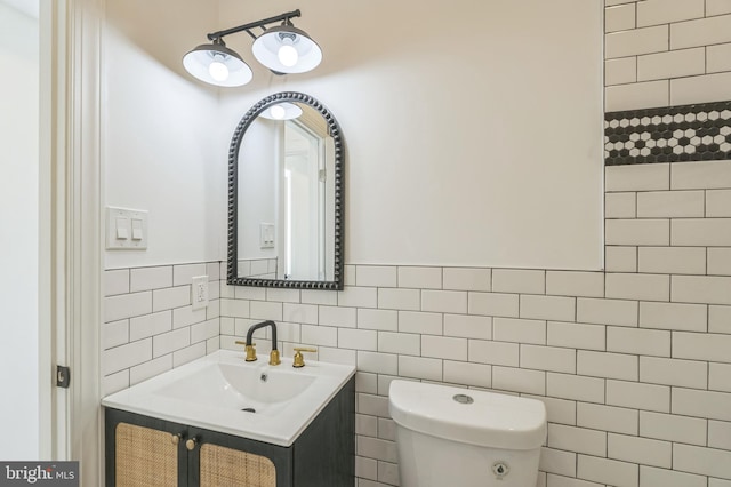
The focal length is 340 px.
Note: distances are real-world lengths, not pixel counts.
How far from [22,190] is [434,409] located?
1.81 metres

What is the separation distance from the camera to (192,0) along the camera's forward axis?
1.35 metres

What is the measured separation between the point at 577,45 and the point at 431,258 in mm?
800

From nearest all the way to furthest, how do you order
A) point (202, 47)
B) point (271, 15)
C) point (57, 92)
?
point (57, 92) < point (202, 47) < point (271, 15)

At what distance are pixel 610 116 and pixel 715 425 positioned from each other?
0.91 meters

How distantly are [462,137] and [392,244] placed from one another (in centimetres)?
44

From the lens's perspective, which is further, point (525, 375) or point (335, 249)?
point (335, 249)

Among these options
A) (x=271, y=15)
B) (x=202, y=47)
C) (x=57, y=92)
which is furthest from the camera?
(x=271, y=15)

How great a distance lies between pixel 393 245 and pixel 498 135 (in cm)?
51

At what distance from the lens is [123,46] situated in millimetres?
1105

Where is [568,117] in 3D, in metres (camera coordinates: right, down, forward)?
(0.63, -0.39, 1.07)

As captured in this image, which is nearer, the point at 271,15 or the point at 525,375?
the point at 525,375

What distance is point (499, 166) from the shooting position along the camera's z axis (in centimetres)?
113

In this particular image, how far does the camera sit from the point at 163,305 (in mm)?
1227

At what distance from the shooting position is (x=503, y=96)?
1.13m

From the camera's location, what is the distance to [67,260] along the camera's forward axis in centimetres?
96

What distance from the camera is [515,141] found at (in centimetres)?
111

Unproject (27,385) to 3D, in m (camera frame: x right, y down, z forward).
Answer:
(-1.42, 0.60, 1.45)

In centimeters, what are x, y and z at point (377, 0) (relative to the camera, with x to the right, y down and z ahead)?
(4, -89, 126)

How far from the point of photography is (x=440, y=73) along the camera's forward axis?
119cm

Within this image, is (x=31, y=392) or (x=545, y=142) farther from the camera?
(x=31, y=392)

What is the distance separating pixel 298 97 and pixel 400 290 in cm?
84

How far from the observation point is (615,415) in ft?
3.36
